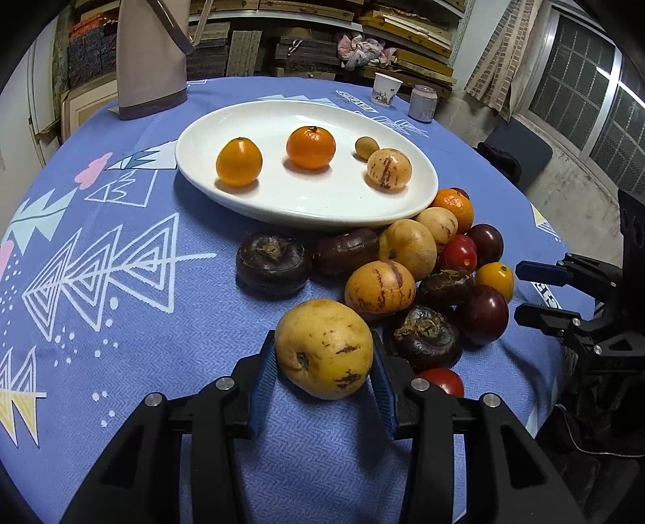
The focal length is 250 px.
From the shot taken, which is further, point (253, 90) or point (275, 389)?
point (253, 90)

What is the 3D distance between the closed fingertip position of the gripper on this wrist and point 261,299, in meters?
0.042

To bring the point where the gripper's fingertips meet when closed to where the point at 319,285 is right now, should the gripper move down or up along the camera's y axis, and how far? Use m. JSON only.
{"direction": "up", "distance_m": 0.028}

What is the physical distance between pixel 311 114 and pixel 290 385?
0.324 meters

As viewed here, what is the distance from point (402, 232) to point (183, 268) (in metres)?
0.139

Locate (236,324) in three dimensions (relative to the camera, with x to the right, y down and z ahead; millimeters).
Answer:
(-47, 27, 128)

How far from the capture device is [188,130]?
0.607ft

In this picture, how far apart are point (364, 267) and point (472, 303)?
2.95 inches

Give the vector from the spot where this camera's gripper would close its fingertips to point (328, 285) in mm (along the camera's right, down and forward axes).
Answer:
(4, -28, 24)

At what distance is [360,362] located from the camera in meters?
0.089

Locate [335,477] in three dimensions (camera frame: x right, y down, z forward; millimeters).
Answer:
(6, 94, 87)

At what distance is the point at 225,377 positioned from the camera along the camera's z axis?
79 millimetres

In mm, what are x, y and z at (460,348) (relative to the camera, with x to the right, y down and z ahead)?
(80, 43, 125)

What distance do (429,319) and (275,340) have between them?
0.282ft

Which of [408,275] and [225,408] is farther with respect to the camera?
[408,275]

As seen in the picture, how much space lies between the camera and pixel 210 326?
12.3 centimetres

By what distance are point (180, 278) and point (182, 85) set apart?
0.463 meters

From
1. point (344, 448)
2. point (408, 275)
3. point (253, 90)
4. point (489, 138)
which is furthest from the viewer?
point (489, 138)

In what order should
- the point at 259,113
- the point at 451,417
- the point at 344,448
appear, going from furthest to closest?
the point at 259,113 → the point at 344,448 → the point at 451,417

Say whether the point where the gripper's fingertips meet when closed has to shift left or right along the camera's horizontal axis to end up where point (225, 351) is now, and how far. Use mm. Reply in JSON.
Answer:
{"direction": "left", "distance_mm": 51}

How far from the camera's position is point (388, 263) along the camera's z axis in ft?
0.418

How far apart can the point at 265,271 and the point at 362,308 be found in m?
0.054

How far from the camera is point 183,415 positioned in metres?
0.062

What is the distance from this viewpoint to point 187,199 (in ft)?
0.586

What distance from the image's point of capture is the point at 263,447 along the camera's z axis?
9.2 cm

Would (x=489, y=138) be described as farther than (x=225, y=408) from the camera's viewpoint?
Yes

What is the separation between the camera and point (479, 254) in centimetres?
18.8
